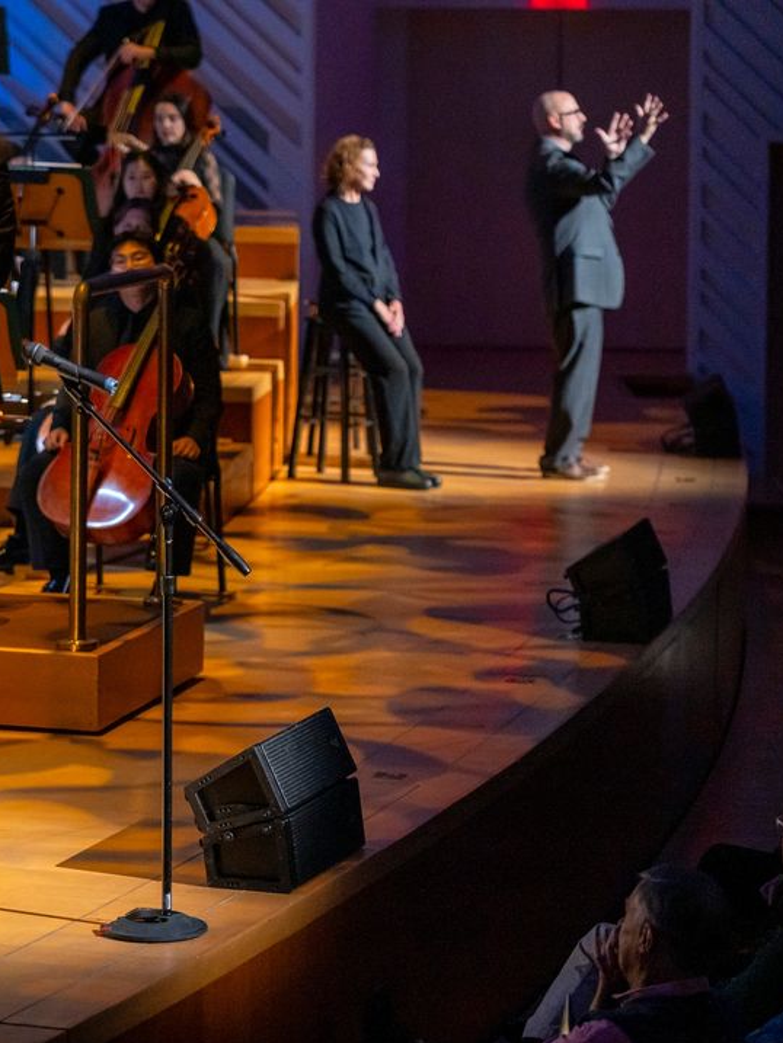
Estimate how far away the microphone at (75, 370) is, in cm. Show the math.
Edge pixels: (24, 349), (117, 387)
True span across the view ~ 18.6 cm
Span in the image = sqrt((117 - 24)**2 + (387 - 349)**2) = 100 px
Focal length ~ 4740 px
Distance from the camera = focal length * true span / span in the image = 4740 * 18.6 / 100 = 881.6 cm
